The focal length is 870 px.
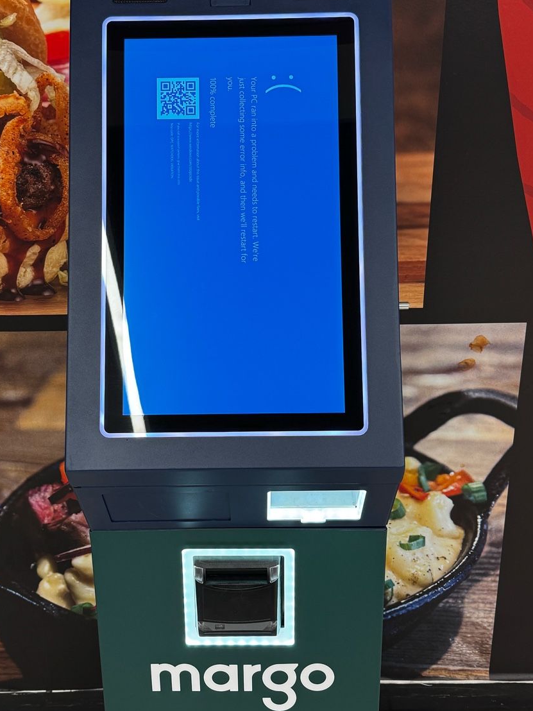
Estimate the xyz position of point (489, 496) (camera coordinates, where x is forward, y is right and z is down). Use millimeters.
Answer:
(2180, 553, 350)

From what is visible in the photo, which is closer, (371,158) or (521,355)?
(371,158)

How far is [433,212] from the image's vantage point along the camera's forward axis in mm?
1947

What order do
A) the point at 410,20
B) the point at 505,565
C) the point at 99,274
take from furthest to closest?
1. the point at 505,565
2. the point at 410,20
3. the point at 99,274

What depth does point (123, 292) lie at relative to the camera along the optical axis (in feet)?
4.41

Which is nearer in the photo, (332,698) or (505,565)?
(332,698)

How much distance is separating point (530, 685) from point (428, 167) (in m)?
1.42

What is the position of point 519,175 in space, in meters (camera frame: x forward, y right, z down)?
(1.92, 0.56, -0.40)

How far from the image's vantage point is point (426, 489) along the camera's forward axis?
7.13ft

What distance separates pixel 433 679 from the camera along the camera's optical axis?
2.35 meters

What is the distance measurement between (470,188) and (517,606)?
3.59 ft

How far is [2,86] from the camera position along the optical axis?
181cm

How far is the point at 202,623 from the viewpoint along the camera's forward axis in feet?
4.79

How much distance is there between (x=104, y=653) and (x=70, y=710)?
0.99 meters

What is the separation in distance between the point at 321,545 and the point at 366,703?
344mm

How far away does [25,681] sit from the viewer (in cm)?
232

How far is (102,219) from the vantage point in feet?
4.40

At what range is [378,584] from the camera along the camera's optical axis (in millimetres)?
1459

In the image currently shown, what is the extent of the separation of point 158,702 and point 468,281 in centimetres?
112

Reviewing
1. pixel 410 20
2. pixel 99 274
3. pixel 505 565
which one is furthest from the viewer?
pixel 505 565

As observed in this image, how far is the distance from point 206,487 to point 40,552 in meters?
1.04

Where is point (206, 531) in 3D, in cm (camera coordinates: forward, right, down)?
(140, -10, 28)

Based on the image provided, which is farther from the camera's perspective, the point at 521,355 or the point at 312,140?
the point at 521,355
